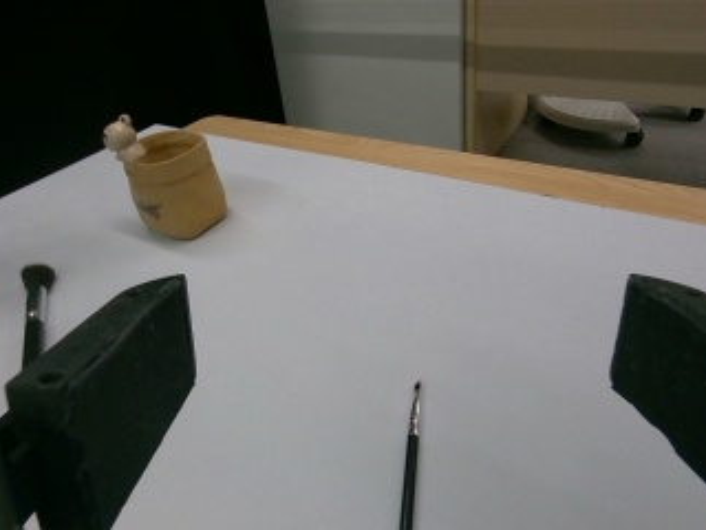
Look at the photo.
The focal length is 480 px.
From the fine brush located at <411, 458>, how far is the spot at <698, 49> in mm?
1347

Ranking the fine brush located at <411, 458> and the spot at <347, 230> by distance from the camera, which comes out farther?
spot at <347, 230>

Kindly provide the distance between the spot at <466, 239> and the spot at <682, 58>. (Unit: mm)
1167

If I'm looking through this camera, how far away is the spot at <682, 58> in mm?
1159

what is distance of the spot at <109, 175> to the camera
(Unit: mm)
581

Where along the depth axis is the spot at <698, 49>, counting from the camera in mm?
1131

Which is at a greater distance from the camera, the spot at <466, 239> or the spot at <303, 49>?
spot at <303, 49>

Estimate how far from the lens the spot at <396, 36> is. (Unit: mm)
1488

